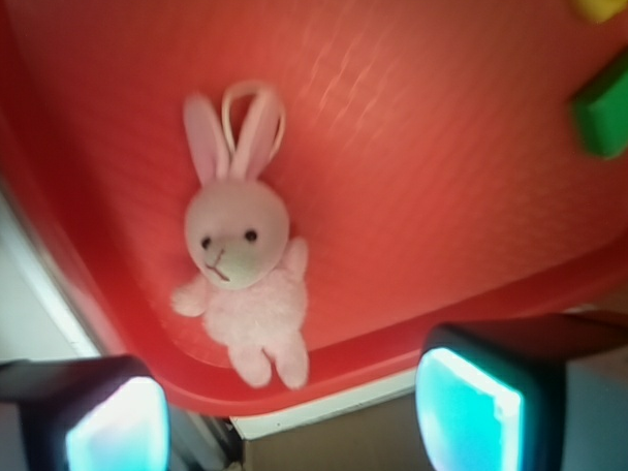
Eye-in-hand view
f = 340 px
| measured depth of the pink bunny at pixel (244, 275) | 11 cm |
